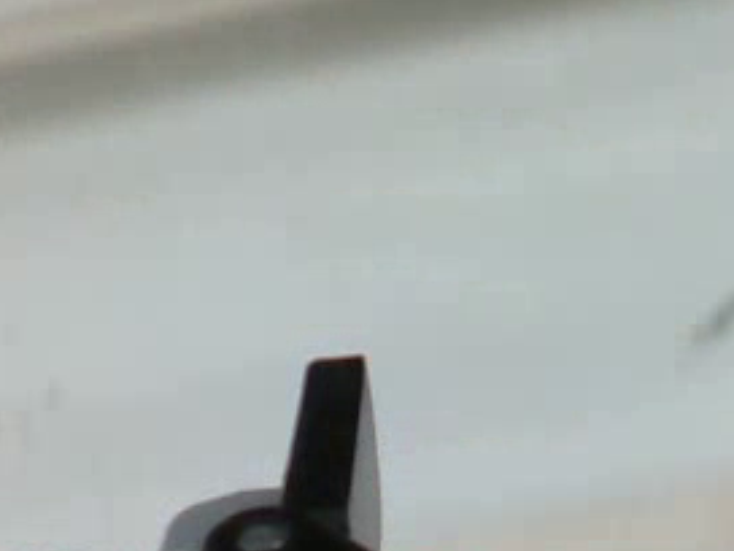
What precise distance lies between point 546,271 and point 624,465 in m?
0.055

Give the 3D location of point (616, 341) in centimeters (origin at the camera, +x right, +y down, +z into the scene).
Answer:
(6.4, 1.7, 41.5)

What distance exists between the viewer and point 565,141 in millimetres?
437

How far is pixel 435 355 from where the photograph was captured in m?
0.423

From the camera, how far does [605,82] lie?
0.441 meters

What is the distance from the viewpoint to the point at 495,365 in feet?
1.374

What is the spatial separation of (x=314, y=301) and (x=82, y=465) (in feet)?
0.238

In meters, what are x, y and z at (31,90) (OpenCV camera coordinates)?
(-0.095, -0.052, 0.466)

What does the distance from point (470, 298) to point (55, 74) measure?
0.450 ft

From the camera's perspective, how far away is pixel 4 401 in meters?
0.438

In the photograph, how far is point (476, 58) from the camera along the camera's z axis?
449mm

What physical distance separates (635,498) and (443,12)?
147mm

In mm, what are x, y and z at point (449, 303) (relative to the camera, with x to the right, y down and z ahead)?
(22, 7, 427)

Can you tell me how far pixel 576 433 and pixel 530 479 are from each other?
0.053 ft

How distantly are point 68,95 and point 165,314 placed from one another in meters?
0.073

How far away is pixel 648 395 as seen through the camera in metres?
0.409

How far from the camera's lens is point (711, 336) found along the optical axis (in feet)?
1.350

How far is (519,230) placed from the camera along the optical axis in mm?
431
